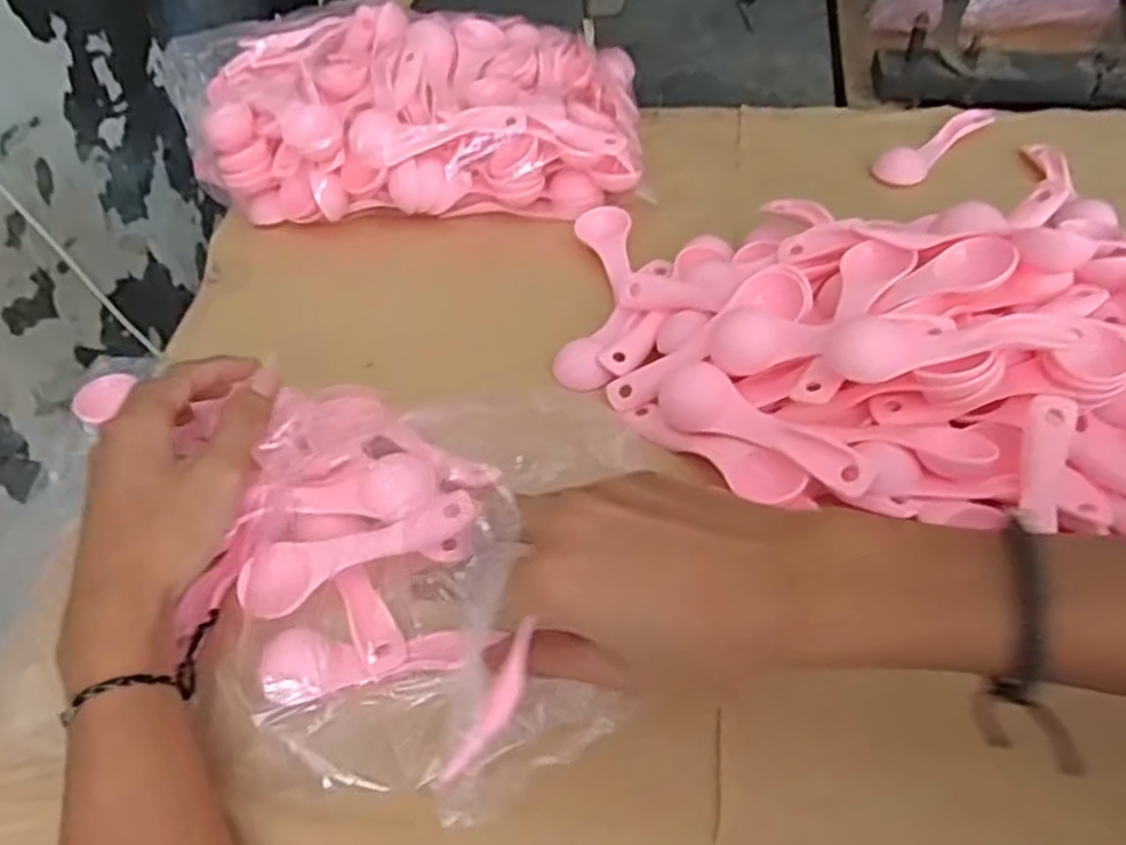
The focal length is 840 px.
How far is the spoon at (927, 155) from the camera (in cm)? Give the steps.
Opposite edges: (876, 179), (995, 115)
True size parallel to the image plane ≈ 9.6 cm
Size in pixels = √((995 - 876)² + (179 - 115)²) = 135 px
Depth = focal length · true size / size in pixels = 840 · 9.6 / 135 = 59.7 cm
